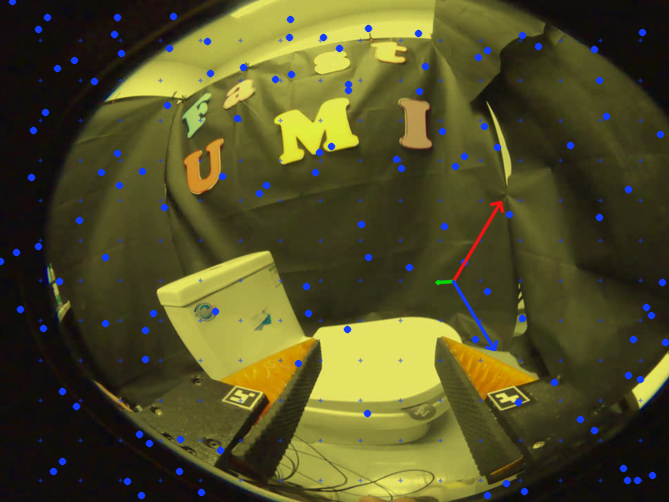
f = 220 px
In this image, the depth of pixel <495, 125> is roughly 61.9 centimeters.
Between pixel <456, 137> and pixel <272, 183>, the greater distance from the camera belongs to pixel <272, 183>.
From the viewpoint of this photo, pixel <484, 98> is 58.0 centimeters away.
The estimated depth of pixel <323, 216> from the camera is 104.8 centimeters.
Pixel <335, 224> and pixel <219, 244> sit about 65.5 centimeters from each other.
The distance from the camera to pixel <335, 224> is 105.5 centimeters.
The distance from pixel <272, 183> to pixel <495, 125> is 107.5 centimeters.
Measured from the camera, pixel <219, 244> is 112.2 centimeters away.
